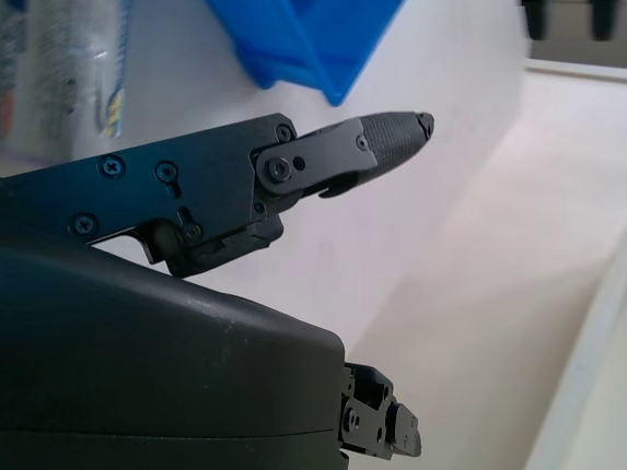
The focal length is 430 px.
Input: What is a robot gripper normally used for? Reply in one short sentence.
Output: It is used for grasping and holding objects.
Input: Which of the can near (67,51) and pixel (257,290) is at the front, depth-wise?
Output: The can near (67,51)
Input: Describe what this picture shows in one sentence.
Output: A black mechanical gripper with screws is seen up close over a pale surface, with a blurry plastic object and a clear package near the top.
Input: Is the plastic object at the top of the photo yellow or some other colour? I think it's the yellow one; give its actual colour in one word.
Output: Blue
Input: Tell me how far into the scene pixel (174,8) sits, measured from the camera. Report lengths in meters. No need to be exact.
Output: ~0.25 m
